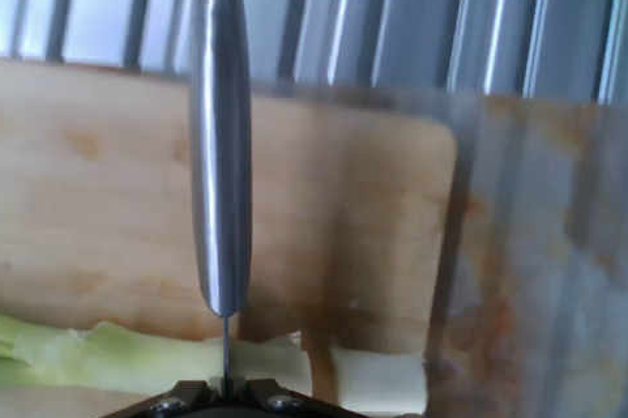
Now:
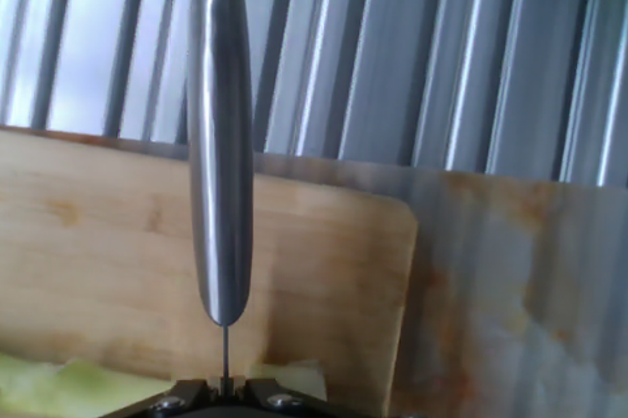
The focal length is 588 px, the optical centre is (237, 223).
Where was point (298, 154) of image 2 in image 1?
[330, 78]
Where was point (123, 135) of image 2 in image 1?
[141, 64]
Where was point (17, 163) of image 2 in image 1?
[31, 93]
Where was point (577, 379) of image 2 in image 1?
[619, 306]
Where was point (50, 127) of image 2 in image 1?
[62, 57]
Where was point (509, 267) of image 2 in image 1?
[549, 192]
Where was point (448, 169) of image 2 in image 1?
[487, 88]
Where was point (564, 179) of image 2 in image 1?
[604, 100]
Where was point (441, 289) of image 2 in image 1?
[479, 217]
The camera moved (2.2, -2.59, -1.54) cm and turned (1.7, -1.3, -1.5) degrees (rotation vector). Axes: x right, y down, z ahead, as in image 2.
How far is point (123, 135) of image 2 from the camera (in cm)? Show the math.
Same point in image 1: (141, 64)
Lens distortion: small
With the camera's turn undone = (141, 64) rotated by (-1.7, 1.3, 1.5) degrees = (159, 81)
Disparity in y = 81 - 135 = -54 px
Pixels from centre = 81 - 223 = -142 px
Depth = (focal length * move down - pixels from centre * move ahead) / disparity = (588 * (-2.59) - (-142) * (-1.54)) / (-54) = (-1522.92 - 218.68) / (-54) = -1741.6 / (-54) = 32.3 cm
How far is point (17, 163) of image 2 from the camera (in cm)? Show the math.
Same point in image 1: (31, 93)
Lens distortion: small
With the camera's turn undone = (31, 93) rotated by (-1.7, 1.3, 1.5) degrees = (50, 107)
Disparity in y = 107 - 163 = -56 px
Pixels from centre = 107 - 223 = -116 px
Depth = (focal length * move down - pixels from centre * move ahead) / disparity = (588 * (-2.59) - (-116) * (-1.54)) / (-56) = (-1522.92 - 178.64) / (-56) = -1701.56 / (-56) = 30.4 cm
